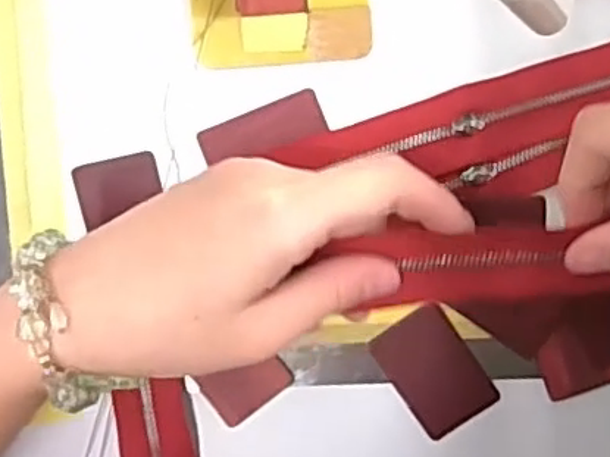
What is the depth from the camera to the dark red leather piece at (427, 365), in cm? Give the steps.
Edges: (398, 321), (467, 423)
Real span parallel to the image plane: about 5.2 cm
Span in pixels = sqrt((467 - 398)^2 + (423 - 321)^2) = 123 px
Focal length: about 830 px
Depth = focal length * real span / span in pixels = 830 * 5.2 / 123 = 35.1 cm
